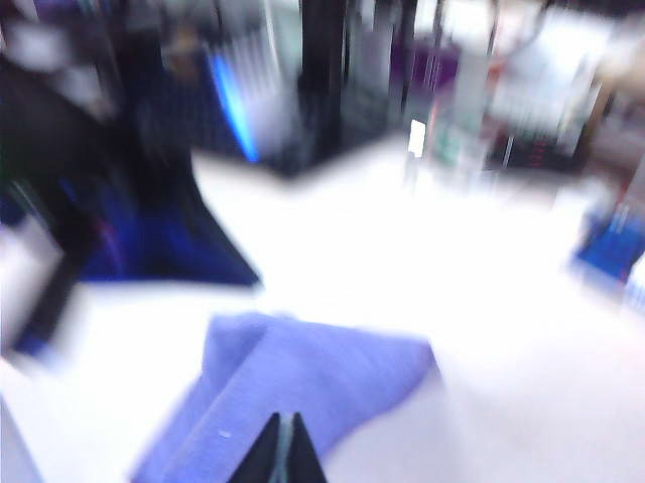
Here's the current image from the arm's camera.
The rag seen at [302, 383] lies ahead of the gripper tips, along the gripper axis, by 169mm.
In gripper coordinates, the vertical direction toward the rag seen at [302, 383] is down.
